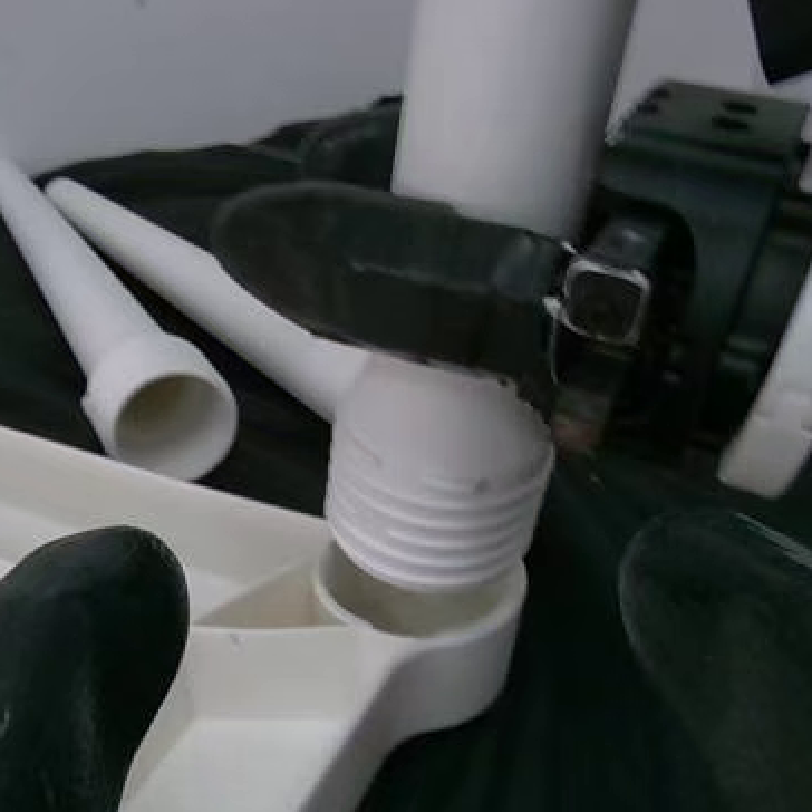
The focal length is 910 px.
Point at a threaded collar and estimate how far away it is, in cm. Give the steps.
Position in the image: (436, 485)
Endpoints: (330, 458), (541, 503)
Span in the image = √((541 - 330)² + (503 - 458)²) = 216 px
Physical span ≈ 5.3 cm
Depth = focal length · physical span / span in the image = 910 · 5.3 / 216 = 22.3 cm
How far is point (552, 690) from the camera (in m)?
0.272
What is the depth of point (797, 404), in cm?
12.9
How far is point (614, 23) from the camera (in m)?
0.140
